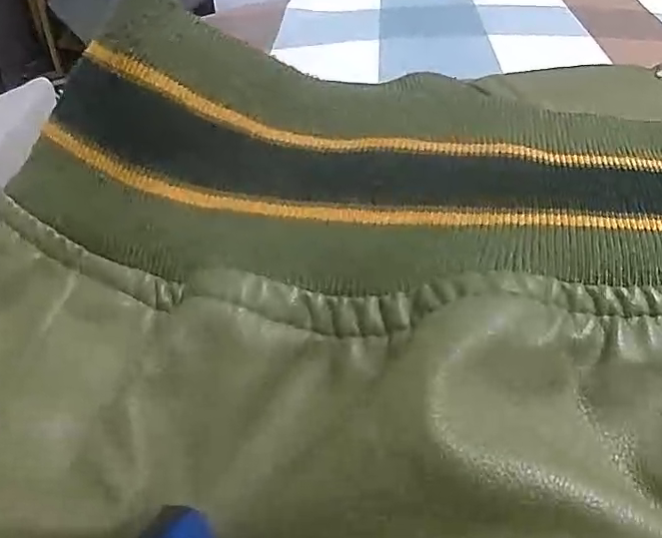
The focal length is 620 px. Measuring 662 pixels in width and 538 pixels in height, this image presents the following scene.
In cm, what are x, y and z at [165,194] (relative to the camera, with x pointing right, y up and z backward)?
(-4.3, 2.0, -15.4)

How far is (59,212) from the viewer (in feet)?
0.52

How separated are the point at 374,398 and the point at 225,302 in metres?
0.04

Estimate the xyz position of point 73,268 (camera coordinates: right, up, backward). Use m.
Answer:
(-0.069, 0.002, -0.152)

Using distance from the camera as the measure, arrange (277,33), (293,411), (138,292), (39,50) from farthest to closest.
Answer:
(39,50) > (277,33) > (138,292) > (293,411)

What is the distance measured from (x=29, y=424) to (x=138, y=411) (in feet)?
0.09

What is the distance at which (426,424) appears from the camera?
0.10 meters

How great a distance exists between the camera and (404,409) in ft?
0.34

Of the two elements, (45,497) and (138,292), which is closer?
(45,497)

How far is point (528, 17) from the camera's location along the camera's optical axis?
30.3 centimetres

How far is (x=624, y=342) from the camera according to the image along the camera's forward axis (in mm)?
112

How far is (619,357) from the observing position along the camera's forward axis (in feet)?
0.36

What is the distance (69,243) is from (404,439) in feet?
0.35

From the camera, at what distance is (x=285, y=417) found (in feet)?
0.37

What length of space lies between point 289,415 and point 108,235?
0.242 feet

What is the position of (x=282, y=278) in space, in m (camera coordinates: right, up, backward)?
(-0.011, -0.002, -0.136)

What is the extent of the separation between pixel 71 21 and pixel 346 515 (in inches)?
70.24

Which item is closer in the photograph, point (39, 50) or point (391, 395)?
point (391, 395)

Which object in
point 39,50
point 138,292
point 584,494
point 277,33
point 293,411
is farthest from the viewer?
point 39,50

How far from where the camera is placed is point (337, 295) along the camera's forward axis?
0.13 meters

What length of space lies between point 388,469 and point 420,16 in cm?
27.7

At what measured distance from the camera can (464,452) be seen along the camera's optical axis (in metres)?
0.09

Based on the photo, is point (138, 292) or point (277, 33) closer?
point (138, 292)
